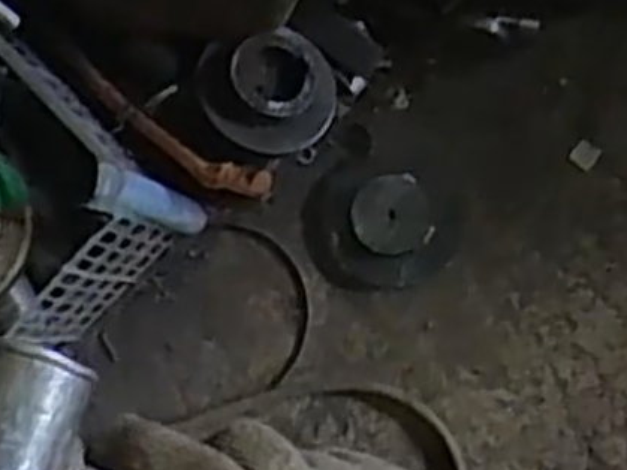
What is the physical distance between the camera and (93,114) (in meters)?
1.051

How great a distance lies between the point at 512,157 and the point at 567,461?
31.7 cm

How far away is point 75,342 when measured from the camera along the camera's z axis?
117.0cm

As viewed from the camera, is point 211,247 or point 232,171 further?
point 211,247

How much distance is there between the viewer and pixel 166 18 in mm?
1035

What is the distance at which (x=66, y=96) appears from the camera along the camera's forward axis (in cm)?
103.5

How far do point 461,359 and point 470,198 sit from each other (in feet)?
0.553

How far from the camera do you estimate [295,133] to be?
1.067 metres

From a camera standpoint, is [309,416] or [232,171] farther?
[309,416]

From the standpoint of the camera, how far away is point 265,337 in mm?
1165

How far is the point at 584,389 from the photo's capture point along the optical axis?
1103mm

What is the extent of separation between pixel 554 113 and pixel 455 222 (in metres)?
0.154

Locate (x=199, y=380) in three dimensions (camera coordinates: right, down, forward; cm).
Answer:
(-11.8, 15.3, 117.1)

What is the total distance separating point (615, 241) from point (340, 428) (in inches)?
13.57

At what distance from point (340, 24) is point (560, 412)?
46.7 cm

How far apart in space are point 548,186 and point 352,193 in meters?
0.205

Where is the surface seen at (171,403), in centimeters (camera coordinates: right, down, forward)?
(-14.7, 17.5, 116.8)

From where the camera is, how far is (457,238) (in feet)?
3.715

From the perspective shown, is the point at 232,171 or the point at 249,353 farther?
the point at 249,353

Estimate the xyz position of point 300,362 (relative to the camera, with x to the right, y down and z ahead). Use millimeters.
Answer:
(-13, 134, 1158)

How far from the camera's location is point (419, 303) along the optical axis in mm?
1139
